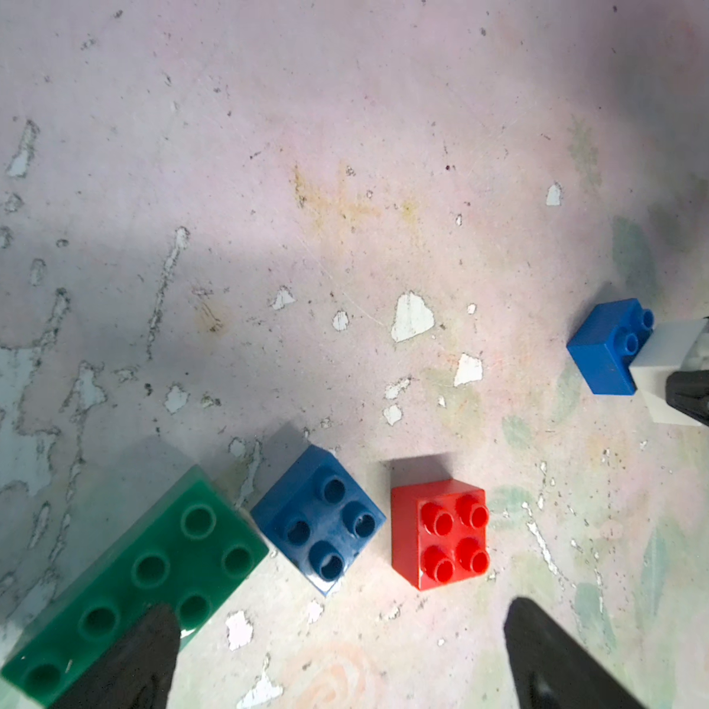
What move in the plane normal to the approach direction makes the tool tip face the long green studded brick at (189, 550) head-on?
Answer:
Left: 41 mm; up: 0 mm
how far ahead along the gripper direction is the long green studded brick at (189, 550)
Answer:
15 mm
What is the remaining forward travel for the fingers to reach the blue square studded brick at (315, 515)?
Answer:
31 mm
